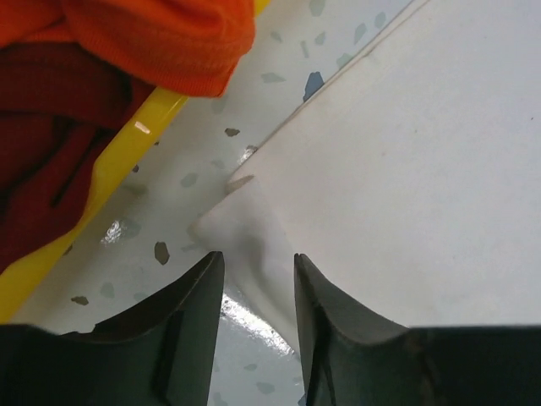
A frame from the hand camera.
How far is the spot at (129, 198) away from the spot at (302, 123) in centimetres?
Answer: 11.3 centimeters
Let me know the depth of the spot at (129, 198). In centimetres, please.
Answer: 18.7 centimeters
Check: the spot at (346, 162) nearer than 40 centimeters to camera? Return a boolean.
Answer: True
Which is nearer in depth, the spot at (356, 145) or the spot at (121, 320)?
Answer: The spot at (121, 320)
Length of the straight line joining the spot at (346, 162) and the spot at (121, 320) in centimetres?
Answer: 17.4 centimeters
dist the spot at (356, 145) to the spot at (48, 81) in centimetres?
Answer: 17.1 centimeters
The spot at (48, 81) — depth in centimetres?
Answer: 10.6 centimeters
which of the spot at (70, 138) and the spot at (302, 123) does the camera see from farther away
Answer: The spot at (302, 123)
